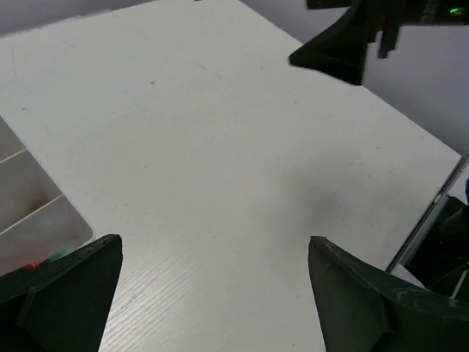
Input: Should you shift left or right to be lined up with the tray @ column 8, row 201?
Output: Looks like left.
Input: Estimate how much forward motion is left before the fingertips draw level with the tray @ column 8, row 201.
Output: About 14.0 centimetres, forward only.
